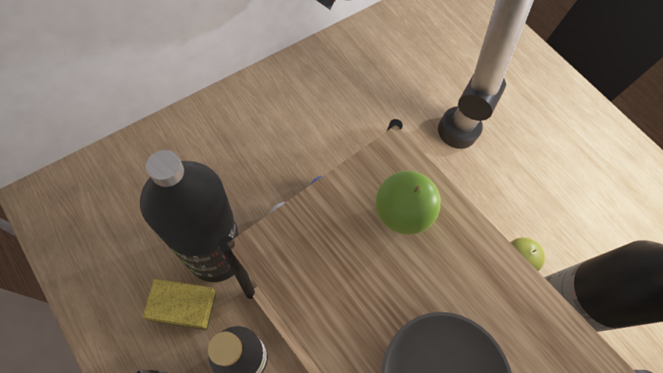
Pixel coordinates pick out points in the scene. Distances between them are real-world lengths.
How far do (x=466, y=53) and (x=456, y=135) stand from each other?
22.5 cm

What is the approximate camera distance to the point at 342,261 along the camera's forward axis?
1.369 feet

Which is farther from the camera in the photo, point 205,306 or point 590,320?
point 205,306

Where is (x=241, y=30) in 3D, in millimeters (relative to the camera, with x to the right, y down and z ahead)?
(-153, -265, 741)

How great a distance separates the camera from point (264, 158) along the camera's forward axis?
2.471ft

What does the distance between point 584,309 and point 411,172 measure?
12.31 inches

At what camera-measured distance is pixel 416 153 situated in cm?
47.2

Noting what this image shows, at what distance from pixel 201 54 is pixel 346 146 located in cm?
29.0

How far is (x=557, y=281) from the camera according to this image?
0.59 metres

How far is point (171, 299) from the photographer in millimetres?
617

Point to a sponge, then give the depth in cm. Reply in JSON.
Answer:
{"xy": [180, 304], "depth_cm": 61.6}

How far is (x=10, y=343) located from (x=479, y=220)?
36.35 inches

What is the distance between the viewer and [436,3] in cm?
93.7

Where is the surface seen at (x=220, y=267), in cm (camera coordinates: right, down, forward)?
(-15.2, 11.1, 59.5)

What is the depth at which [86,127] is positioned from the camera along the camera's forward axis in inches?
27.56

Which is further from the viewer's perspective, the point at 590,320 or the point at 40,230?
the point at 40,230

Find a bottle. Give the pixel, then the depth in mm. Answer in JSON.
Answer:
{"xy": [189, 213], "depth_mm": 435}

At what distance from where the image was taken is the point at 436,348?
1.275 ft

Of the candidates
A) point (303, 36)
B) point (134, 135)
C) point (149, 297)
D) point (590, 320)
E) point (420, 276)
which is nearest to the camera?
point (420, 276)
